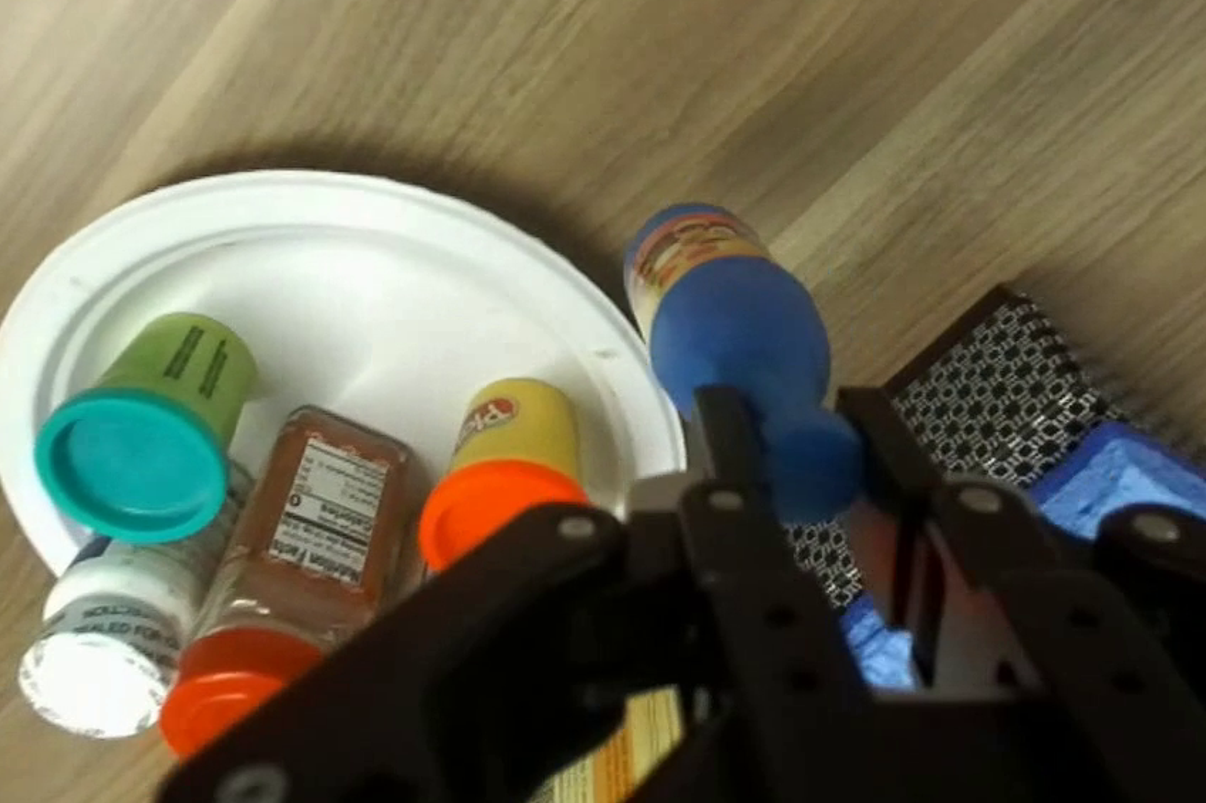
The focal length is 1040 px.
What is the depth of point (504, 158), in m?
0.297
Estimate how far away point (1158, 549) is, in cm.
11.6
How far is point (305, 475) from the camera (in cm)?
31.1
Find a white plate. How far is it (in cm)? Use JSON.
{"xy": [394, 299], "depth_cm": 31.8}
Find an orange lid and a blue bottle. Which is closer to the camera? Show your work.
Orange lid: at (242, 661), depth ≈ 25.6 cm
Blue bottle: at (730, 320), depth ≈ 18.3 cm
Compare the depths: 18.3 < 25.6
Closer: blue bottle
